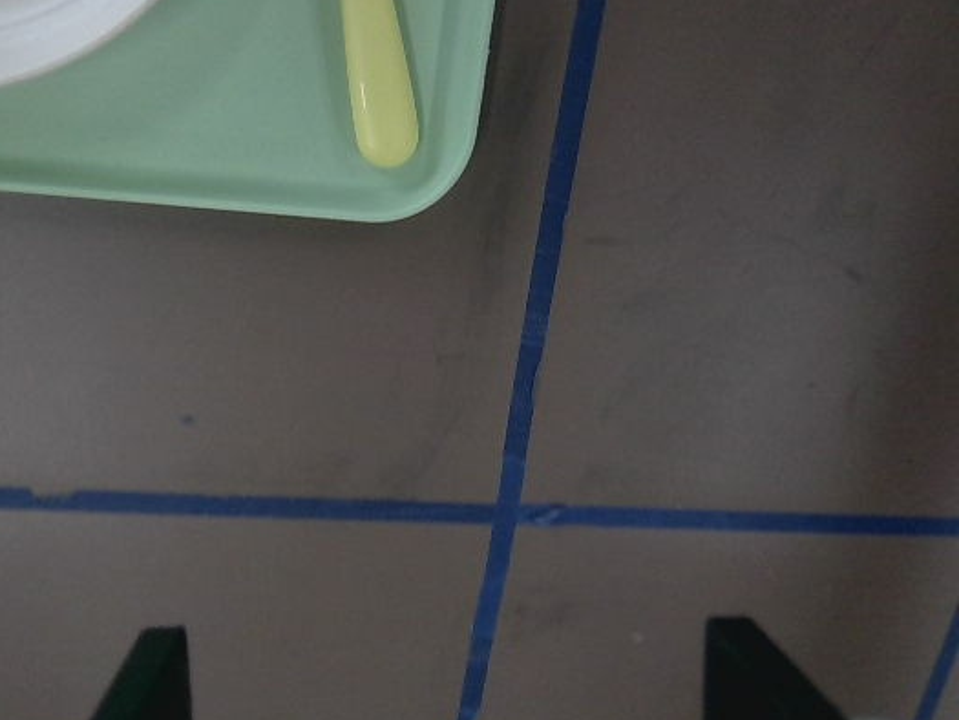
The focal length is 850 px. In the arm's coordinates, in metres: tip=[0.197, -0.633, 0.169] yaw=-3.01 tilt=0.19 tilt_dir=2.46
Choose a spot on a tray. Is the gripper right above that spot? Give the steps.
Tray: pixel (218, 105)
Where the gripper would land: (351, 378)
Gap right in the picture ≈ -0.042 m
Gap up in the picture ≈ 0.103 m
Picture right, in the arm's axes = (cos(yaw), sin(yaw)) = (cos(-3.01), sin(-3.01)) = (-0.991, -0.131)
Picture up, in the arm's axes = (-sin(yaw), cos(yaw)) = (0.131, -0.991)
Move = gap right · picture right + gap up · picture up = -0.042 · (-0.991, -0.131) + 0.103 · (0.131, -0.991) = (0.055, -0.097) m
New position = tip + move = (0.197, -0.633) + (0.055, -0.097) = (0.252, -0.730) m
Length of the move = √(0.055² + (-0.097)²) = 0.112 m
Lined up (within 0.02 m)? 0.112 ≥ 0.02, so no
